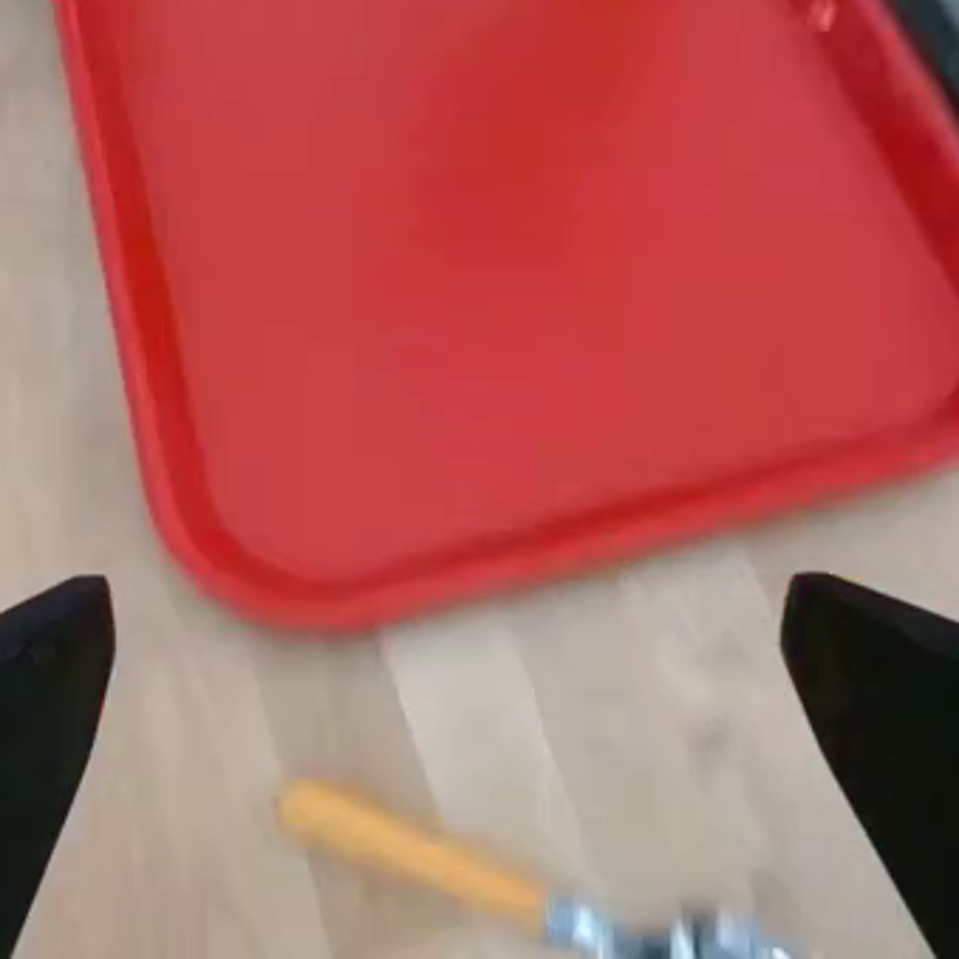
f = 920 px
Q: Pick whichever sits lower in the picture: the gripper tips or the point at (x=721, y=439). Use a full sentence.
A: In the picture, the gripper tips appear lower than the point at (x=721, y=439).
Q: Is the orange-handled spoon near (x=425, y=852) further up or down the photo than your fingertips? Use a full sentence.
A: The orange-handled spoon near (x=425, y=852) is further down in the photo.
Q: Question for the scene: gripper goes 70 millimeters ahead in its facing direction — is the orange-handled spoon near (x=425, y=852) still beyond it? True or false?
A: True
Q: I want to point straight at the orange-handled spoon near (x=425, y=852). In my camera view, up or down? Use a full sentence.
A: To aim directly at the orange-handled spoon near (x=425, y=852), the end effector must shift, in its own camera frame, down.
